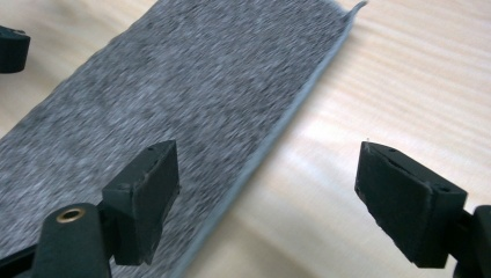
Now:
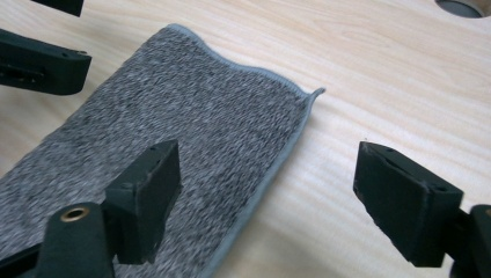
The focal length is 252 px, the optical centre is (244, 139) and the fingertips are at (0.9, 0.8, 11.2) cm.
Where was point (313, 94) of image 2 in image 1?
[355, 7]
